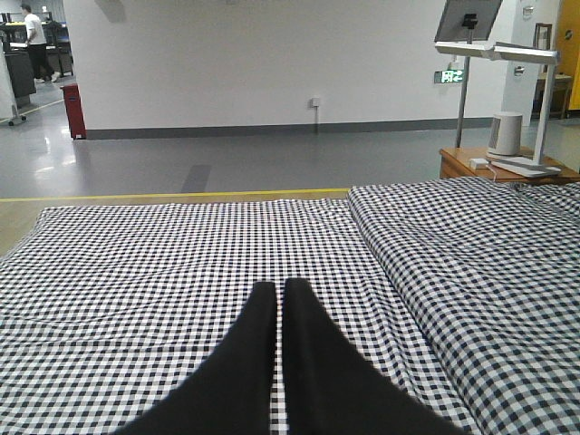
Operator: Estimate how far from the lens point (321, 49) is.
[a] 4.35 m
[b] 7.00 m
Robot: [a]
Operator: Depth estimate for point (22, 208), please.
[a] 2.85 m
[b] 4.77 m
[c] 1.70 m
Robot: [a]
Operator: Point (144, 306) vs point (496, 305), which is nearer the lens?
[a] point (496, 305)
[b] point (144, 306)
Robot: [a]
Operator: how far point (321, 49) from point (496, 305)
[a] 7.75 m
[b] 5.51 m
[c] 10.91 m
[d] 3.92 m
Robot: [d]
